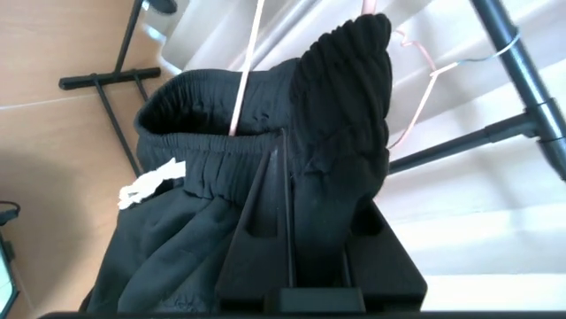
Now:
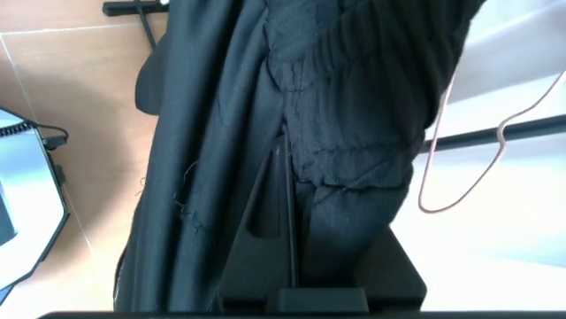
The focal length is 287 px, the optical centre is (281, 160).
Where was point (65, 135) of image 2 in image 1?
[16, 208]
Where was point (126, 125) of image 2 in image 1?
[83, 192]
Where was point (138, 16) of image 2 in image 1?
[94, 88]
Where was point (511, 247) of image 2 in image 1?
[450, 261]
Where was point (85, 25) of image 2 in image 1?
[40, 100]
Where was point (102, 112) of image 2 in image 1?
[57, 181]
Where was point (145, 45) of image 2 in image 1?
[102, 114]
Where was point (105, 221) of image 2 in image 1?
[61, 295]
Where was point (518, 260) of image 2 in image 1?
[458, 272]
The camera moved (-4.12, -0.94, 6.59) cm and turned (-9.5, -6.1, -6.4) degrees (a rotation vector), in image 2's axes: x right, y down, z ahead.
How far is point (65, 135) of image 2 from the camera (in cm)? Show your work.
In image 1: (16, 208)
Lens distortion: small
With the camera's turn undone = (16, 208) rotated by (9.5, 6.1, 6.4) degrees = (68, 133)
Parallax in x = 68 - 65 = 3 px, too small to triangulate
Depth by eye ~ 73.9 cm
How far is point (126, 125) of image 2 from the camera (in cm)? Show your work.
In image 1: (83, 192)
Lens distortion: small
With the camera's turn undone = (83, 192) rotated by (9.5, 6.1, 6.4) degrees = (125, 125)
Parallax in x = 125 - 126 = -1 px, too small to triangulate
Depth by eye ~ 98.3 cm
